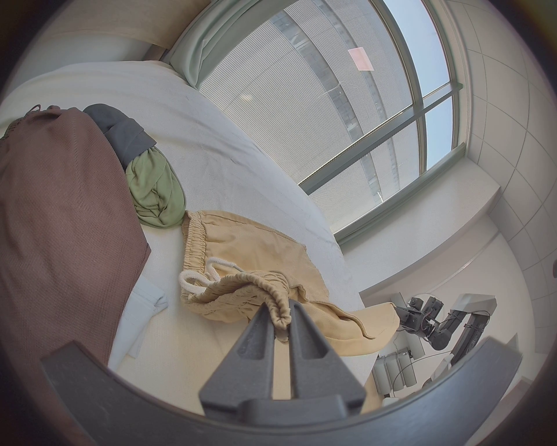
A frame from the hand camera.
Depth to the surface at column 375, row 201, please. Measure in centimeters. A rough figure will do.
around 187 centimeters
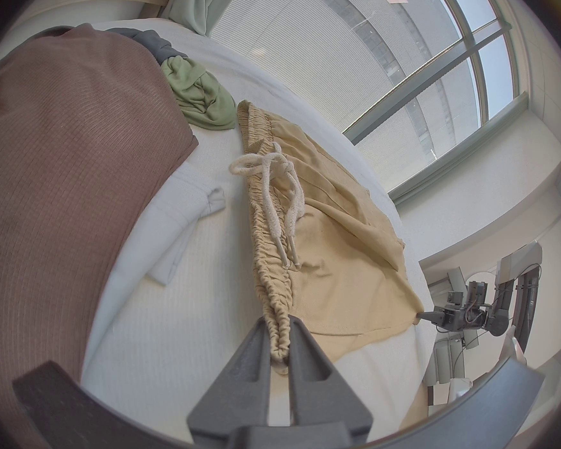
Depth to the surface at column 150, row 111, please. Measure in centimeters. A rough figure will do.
around 9 centimeters
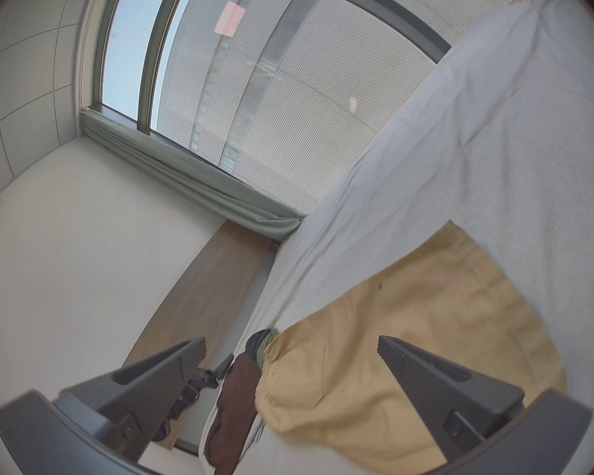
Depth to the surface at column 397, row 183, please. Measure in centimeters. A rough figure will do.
around 42 centimeters
